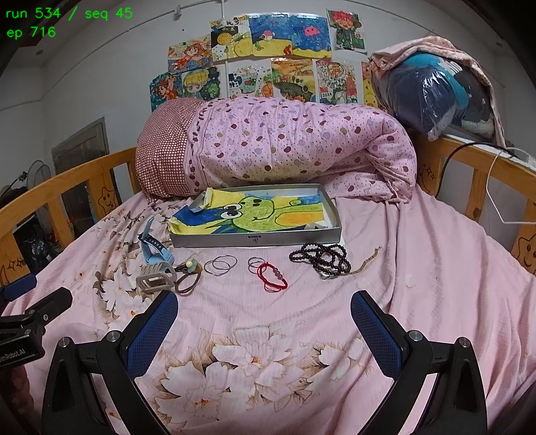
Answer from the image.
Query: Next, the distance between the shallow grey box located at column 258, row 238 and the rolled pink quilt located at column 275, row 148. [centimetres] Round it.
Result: 28 centimetres.
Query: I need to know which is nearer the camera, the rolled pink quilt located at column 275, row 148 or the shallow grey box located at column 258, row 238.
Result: The shallow grey box.
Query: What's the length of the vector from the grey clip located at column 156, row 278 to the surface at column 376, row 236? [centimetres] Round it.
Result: 41 centimetres.
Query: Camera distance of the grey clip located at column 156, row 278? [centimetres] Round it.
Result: 30 centimetres.
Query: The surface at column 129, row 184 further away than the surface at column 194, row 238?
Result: Yes.
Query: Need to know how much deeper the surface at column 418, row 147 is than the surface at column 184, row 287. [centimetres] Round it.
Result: 21 centimetres.
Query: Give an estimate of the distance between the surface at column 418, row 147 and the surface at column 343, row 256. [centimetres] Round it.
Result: 54 centimetres.
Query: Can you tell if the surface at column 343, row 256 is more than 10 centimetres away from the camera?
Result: Yes.
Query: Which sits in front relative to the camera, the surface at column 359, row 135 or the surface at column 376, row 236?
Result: The surface at column 376, row 236.
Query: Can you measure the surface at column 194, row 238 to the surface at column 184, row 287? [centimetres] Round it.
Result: 12 centimetres.
